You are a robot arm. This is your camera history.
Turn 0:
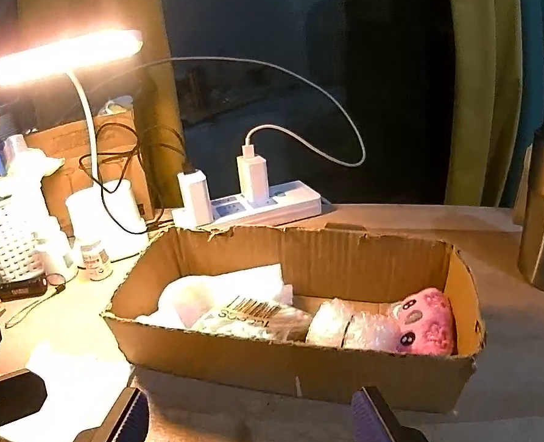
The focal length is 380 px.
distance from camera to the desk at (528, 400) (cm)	21.1
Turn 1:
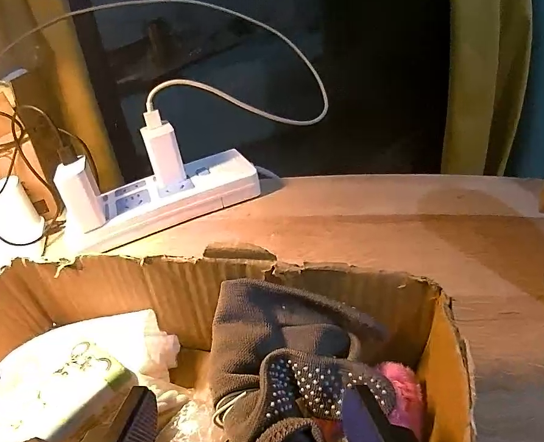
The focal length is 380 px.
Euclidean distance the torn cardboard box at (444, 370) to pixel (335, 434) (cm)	5.0
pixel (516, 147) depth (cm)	72.5
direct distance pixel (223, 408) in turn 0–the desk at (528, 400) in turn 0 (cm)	23.5
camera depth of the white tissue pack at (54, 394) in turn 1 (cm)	12.7
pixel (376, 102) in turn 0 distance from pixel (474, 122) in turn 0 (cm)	25.0
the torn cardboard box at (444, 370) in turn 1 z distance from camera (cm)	12.8
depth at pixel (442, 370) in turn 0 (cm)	19.0
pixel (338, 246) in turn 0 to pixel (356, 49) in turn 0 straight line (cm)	72.9
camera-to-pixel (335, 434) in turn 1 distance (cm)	12.2
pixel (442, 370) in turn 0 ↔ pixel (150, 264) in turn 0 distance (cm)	24.9
